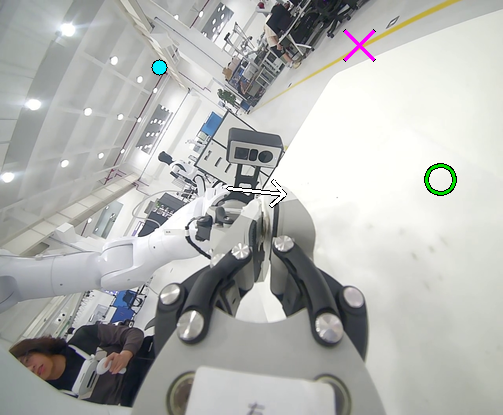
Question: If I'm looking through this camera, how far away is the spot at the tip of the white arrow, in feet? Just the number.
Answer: 0.3

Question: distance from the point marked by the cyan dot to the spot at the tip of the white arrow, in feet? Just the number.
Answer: 22.2

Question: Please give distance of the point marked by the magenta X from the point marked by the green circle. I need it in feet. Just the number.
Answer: 9.4

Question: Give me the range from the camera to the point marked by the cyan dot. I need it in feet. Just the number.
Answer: 16.5

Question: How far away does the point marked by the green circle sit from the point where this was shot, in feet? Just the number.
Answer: 0.7

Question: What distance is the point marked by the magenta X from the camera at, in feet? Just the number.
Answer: 7.1

